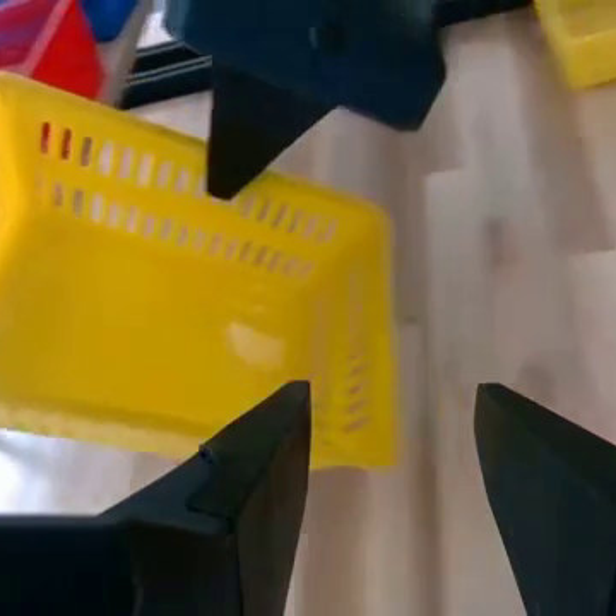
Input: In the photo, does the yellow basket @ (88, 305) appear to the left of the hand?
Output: Yes
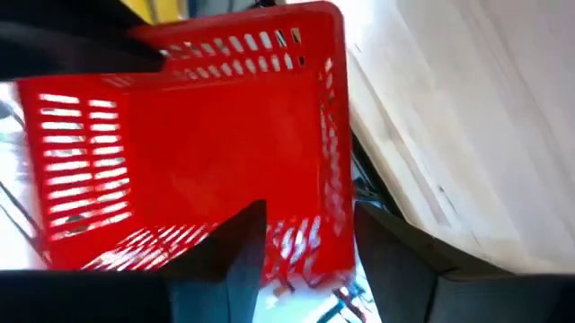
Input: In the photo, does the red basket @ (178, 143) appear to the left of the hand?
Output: Yes
